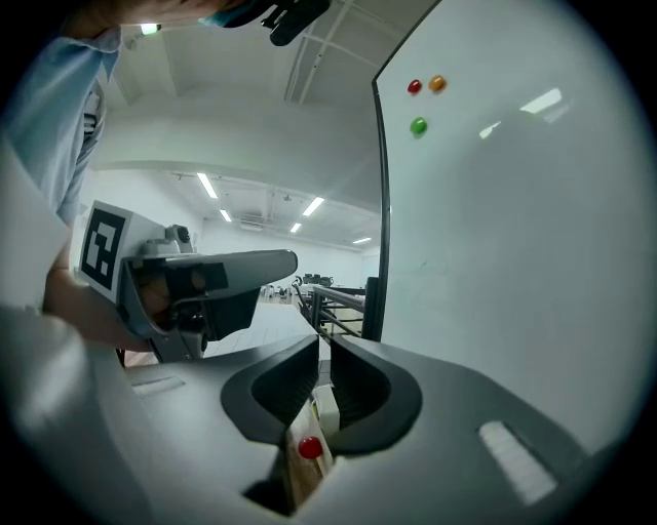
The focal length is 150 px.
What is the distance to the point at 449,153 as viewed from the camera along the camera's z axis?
0.434 feet

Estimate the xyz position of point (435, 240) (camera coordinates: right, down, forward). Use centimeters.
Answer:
(12.2, -2.3, 15.4)

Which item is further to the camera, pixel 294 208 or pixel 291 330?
pixel 294 208

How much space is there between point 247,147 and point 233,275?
6.661 ft

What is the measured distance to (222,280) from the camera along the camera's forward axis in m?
0.098

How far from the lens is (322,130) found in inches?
68.10

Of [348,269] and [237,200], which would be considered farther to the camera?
[348,269]

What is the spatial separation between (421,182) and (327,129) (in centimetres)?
230.9

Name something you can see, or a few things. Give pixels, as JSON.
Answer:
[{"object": "box", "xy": [305, 467]}]

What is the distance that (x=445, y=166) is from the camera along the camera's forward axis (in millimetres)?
140

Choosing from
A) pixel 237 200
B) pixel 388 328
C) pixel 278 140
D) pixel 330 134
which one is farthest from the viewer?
pixel 237 200

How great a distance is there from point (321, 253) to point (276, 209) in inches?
87.90

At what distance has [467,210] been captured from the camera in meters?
0.118

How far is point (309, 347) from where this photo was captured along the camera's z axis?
0.094m

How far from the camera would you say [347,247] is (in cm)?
583.4

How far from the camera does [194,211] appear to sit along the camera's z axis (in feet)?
14.831

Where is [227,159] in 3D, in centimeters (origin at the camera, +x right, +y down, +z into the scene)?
(-108.6, -109.9, 133.9)

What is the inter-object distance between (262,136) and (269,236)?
4527 mm
